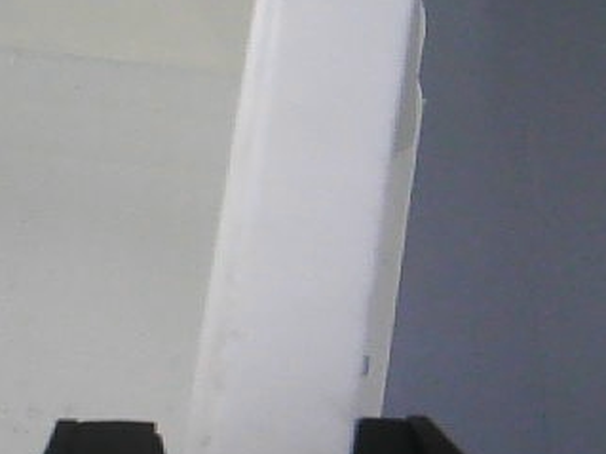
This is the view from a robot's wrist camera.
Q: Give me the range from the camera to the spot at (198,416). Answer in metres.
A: 0.092 metres.
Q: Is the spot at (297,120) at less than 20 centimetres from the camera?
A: Yes.
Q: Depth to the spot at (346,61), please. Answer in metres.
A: 0.100 metres.
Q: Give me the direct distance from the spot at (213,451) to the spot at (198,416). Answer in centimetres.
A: 0.4 centimetres.
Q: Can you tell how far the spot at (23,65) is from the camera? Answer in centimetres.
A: 30.8 centimetres.
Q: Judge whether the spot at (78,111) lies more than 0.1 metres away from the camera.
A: Yes.
